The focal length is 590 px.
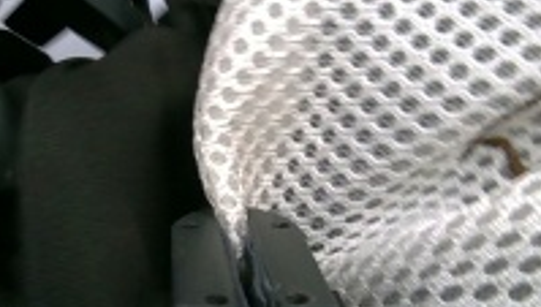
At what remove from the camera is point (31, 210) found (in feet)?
0.42

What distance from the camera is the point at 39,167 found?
130 mm

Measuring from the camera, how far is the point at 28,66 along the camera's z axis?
186 mm

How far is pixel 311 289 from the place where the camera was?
0.08 m

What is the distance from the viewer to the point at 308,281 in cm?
8.2

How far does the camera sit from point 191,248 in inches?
3.58

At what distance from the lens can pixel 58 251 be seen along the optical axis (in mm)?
114

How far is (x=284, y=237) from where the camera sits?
9.5cm

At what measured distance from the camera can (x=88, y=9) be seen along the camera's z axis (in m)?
0.18
